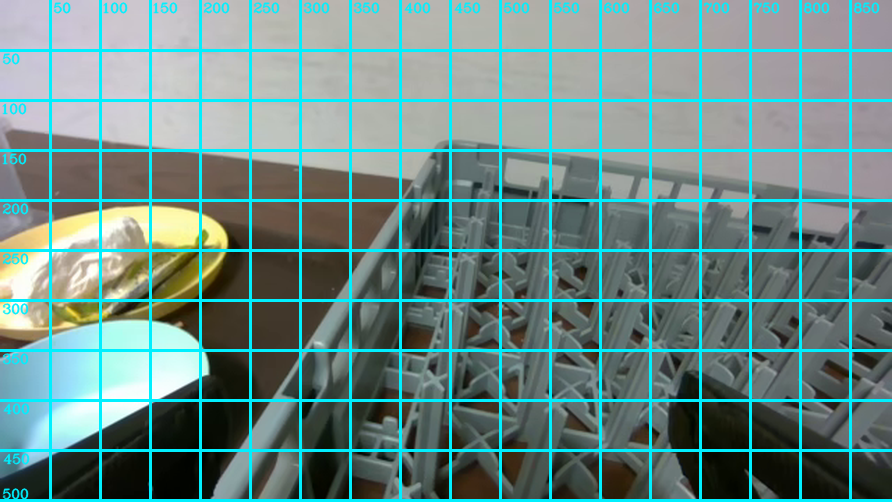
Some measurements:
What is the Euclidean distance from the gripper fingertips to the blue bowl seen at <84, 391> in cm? approximately 27.1 centimetres
